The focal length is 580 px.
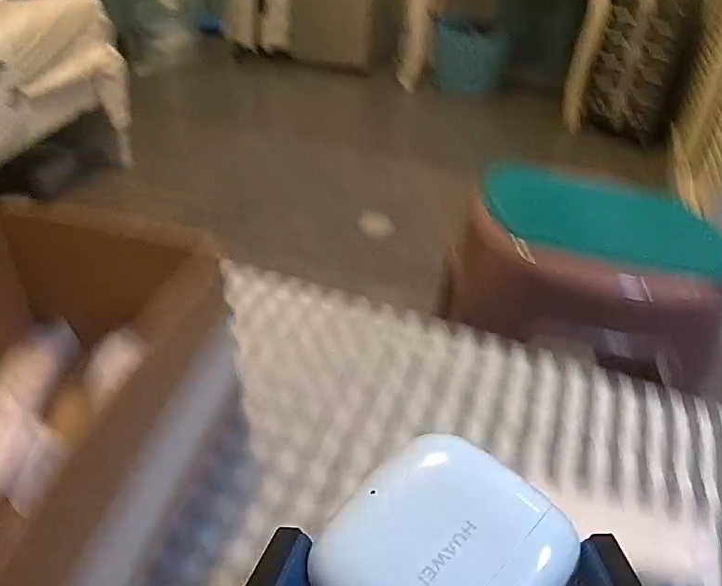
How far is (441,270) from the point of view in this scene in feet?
4.433

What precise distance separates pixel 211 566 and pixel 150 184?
1.588 m

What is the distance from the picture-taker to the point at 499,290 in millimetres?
602

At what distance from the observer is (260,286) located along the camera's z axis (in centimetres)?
43.1

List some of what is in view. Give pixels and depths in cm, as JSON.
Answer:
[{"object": "pale blue Huawei earbud case", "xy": [447, 577], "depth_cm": 9.7}]

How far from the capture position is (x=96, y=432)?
197mm

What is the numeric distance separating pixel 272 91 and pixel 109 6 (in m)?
1.834

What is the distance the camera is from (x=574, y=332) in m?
0.581

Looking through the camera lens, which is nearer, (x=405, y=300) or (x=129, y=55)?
(x=405, y=300)

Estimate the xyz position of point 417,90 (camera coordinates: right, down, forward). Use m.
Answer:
(0.215, -0.874, 2.363)

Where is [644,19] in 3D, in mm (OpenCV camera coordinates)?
(991, -1072, 1787)

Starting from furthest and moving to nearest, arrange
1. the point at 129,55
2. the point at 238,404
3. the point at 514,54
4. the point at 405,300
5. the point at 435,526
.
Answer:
the point at 129,55 > the point at 514,54 > the point at 405,300 > the point at 238,404 > the point at 435,526

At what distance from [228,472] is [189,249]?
0.124 metres

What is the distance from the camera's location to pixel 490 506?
0.347 ft

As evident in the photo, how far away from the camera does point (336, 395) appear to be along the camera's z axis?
1.149ft

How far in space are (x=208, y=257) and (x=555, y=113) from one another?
236.0 centimetres

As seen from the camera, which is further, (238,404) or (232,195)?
(232,195)

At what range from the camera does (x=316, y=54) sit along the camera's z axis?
2.574m
